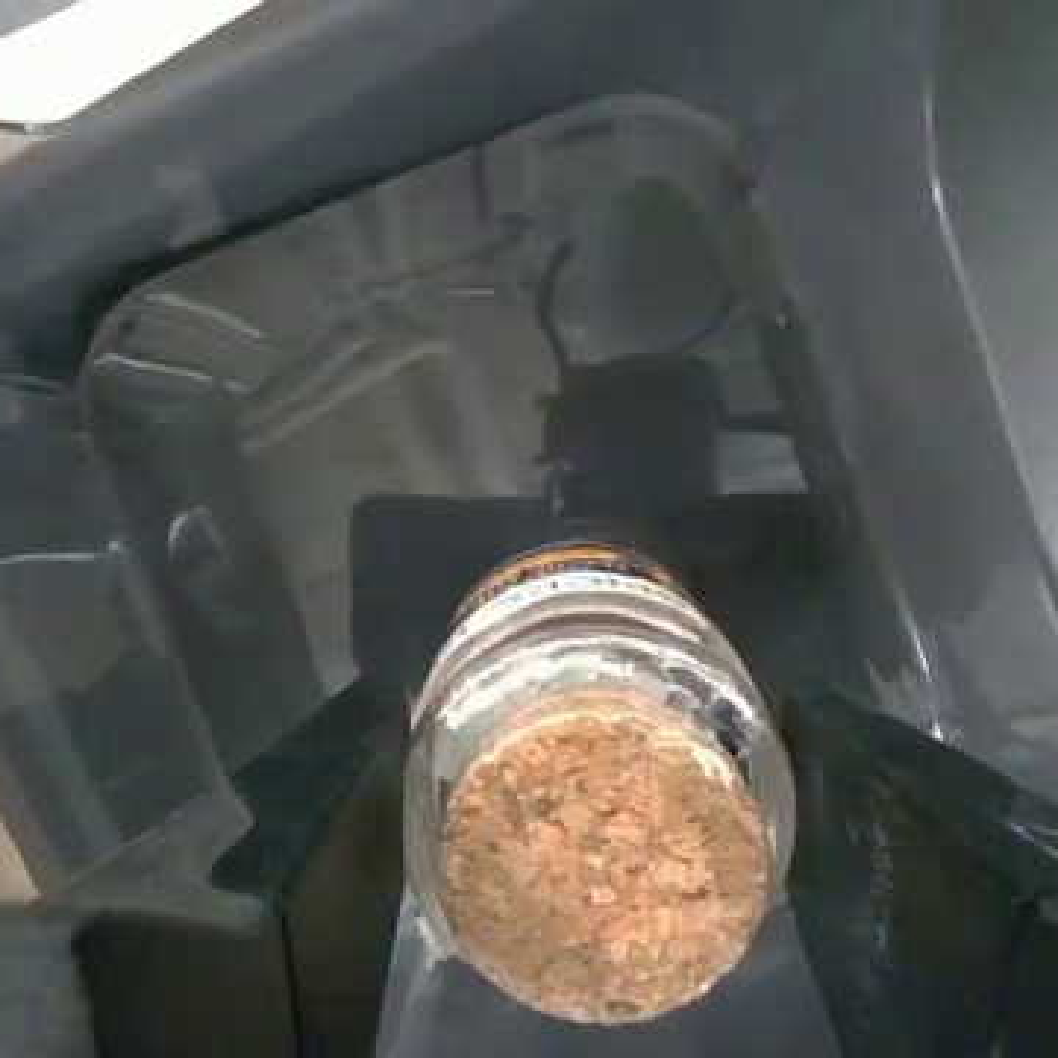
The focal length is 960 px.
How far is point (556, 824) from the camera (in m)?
0.083
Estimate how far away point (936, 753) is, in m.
0.080
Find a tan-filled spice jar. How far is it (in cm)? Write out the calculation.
Position in the image: (595, 783)
Edges: (407, 781), (792, 781)
Span in pixels = 792 - 407 = 385 px
True span ~ 3.6 cm
Depth = focal length * true span / span in pixels = 960 * 3.6 / 385 = 9.0 cm
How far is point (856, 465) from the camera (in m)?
0.158
